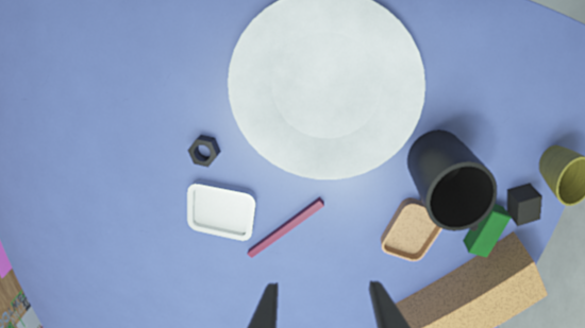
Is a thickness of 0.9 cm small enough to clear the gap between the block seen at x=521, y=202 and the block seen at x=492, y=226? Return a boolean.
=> False
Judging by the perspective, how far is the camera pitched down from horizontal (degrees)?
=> 66
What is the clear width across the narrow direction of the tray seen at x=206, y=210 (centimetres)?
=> 5.7
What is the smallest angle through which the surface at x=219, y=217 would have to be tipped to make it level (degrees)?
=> 0
